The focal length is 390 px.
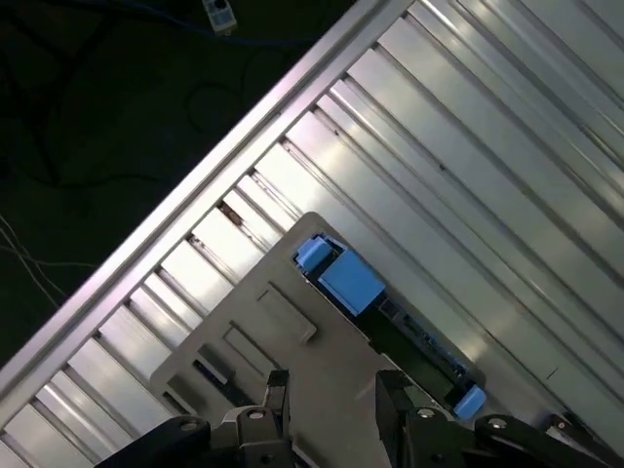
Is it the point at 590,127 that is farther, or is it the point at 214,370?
the point at 590,127

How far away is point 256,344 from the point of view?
33.2 cm

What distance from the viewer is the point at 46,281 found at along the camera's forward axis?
1153 mm

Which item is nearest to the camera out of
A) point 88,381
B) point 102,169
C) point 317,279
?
point 317,279

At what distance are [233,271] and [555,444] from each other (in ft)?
0.917

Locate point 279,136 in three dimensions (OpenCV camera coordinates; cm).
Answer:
(-2.7, -9.1, 34.6)

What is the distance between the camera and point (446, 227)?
0.346 m

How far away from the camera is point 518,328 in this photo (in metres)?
0.343

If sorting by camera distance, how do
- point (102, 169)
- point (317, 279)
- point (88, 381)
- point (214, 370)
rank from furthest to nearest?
1. point (102, 169)
2. point (88, 381)
3. point (214, 370)
4. point (317, 279)

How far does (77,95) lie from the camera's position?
3.768 feet

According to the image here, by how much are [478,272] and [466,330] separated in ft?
0.171

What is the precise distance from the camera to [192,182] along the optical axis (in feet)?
1.123

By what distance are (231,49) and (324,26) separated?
28.7 cm

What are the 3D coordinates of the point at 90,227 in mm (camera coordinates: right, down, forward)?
(-657, -32, 1151)

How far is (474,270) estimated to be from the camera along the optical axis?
0.344 metres

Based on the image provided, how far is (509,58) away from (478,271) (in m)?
0.196

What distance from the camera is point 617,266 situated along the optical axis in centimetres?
34.4

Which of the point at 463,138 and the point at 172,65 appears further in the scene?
the point at 172,65

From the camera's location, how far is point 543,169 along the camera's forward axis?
0.346 m

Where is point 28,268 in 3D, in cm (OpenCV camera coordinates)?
(-84.7, 9.2, 115.4)

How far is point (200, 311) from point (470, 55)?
1.100ft

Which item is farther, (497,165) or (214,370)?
(497,165)

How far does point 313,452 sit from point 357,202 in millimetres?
221
